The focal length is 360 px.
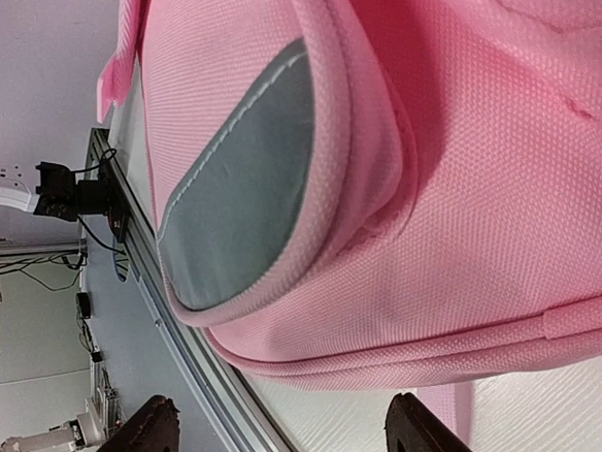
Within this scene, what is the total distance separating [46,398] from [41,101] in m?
1.659

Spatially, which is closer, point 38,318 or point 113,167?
point 113,167

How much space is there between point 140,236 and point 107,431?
692 mm

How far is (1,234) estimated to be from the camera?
0.640 metres

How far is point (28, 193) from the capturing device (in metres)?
0.443

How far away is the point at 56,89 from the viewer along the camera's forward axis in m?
0.552

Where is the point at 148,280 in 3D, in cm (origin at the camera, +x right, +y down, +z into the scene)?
(-21.9, 7.8, 47.6)

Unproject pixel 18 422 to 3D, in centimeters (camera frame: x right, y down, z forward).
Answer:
(-147.6, 102.9, 124.3)

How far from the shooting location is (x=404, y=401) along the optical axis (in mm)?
83

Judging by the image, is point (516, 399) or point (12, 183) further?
point (12, 183)

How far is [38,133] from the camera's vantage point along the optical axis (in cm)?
58.2

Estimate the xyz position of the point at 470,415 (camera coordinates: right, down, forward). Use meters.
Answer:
(0.102, 0.111, 0.174)

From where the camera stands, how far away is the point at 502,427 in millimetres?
160

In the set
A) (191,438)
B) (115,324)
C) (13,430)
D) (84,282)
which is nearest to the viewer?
(191,438)

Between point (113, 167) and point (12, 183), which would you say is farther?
point (113, 167)

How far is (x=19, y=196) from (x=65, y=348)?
1459mm

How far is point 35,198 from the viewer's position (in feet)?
1.493

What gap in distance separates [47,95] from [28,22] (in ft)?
0.521

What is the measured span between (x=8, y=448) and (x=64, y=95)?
0.967 m

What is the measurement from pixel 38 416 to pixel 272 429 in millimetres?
1895

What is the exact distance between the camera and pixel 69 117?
60.7 cm

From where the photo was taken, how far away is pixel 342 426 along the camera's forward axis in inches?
9.67

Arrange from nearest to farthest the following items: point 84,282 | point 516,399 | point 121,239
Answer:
point 516,399 < point 121,239 < point 84,282
